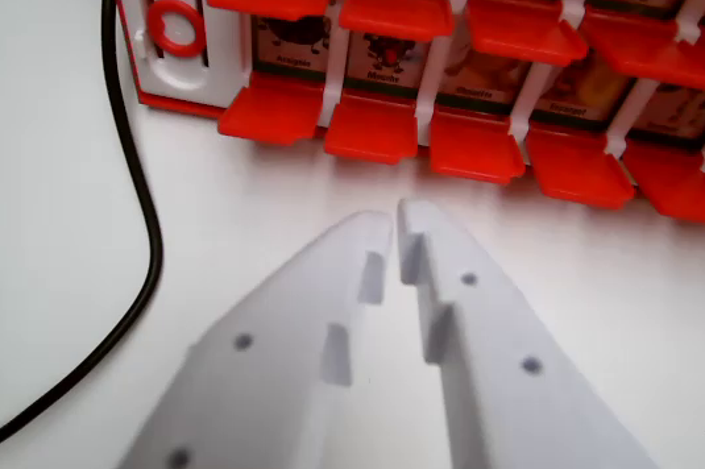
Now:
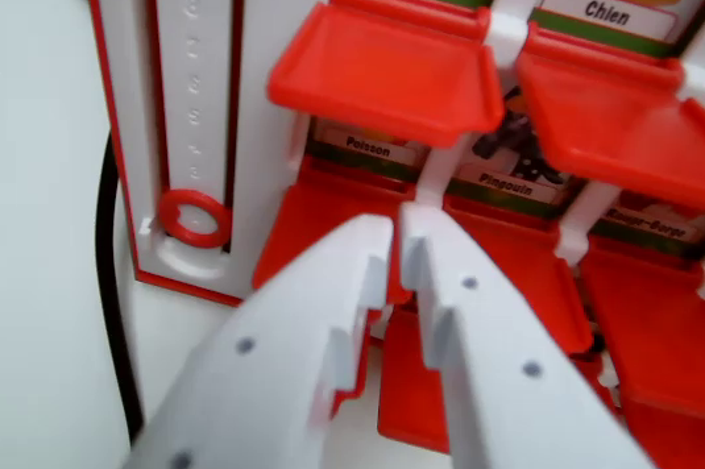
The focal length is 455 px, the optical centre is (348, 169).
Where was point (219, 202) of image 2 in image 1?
[192, 7]
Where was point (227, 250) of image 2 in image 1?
[206, 63]
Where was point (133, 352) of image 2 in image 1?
[143, 164]
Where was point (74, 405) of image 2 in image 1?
[100, 208]
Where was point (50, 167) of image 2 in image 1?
[63, 27]
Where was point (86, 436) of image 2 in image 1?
[111, 231]
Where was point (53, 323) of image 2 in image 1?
[77, 147]
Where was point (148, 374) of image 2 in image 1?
[156, 181]
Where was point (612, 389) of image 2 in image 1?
[518, 145]
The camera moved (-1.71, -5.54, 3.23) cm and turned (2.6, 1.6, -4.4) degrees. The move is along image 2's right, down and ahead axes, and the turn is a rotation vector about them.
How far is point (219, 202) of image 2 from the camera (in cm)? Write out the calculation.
Match in image 1: (192, 7)
Lens distortion: small
Without the rotation = (192, 7) rotated by (-2.6, -1.6, 4.4) degrees = (192, 17)
Shift in y = 17 - 202 = -185 px
Pixels from centre = 17 - 169 = -152 px
Depth = (focal length * move down - pixels from centre * move ahead) / shift = (455 * (-5.54) - (-152) * 3.23) / (-185) = (-2520.7 - (-490.96)) / (-185) = -2029.74 / (-185) = 11.0 cm
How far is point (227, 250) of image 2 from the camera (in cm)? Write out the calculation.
Match in image 1: (206, 63)
Lens distortion: small
Without the rotation = (206, 63) rotated by (-2.6, -1.6, 4.4) degrees = (201, 73)
Shift in y = 73 - 250 = -177 px
Pixels from centre = 73 - 169 = -96 px
Depth = (focal length * move down - pixels from centre * move ahead) / shift = (455 * (-5.54) - (-96) * 3.23) / (-177) = (-2520.7 - (-310.08)) / (-177) = -2210.62 / (-177) = 12.5 cm
